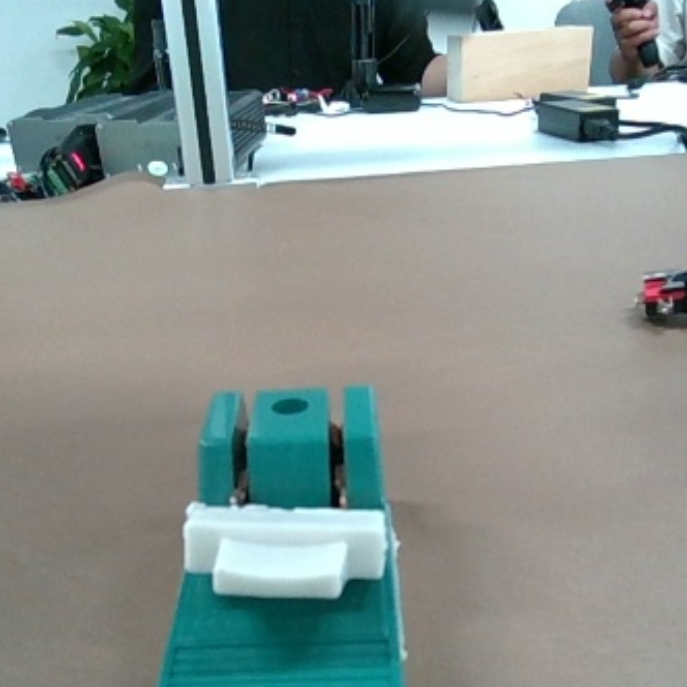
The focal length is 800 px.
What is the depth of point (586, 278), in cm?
41.1
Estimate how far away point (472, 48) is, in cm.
116.5
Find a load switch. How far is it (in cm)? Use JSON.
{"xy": [286, 619], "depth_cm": 15.2}
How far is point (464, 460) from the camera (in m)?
0.258
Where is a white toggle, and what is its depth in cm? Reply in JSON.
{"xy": [286, 549], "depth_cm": 16.1}
